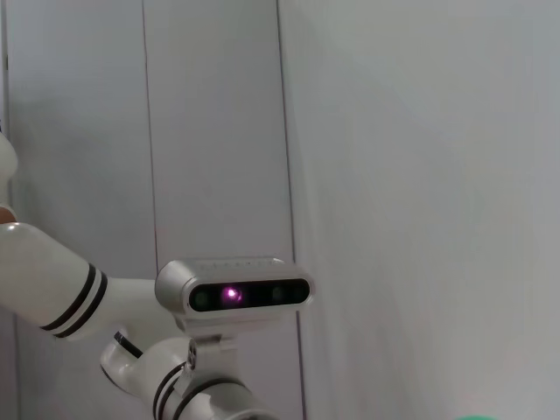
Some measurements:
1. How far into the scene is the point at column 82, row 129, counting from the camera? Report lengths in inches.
31.6 inches or so.
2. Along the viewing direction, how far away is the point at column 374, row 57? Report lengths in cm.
About 72.2 centimetres from the camera.
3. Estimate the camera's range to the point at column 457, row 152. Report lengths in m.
Close to 0.609 metres.
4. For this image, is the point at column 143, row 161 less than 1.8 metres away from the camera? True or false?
true
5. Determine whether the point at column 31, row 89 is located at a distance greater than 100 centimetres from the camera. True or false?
false
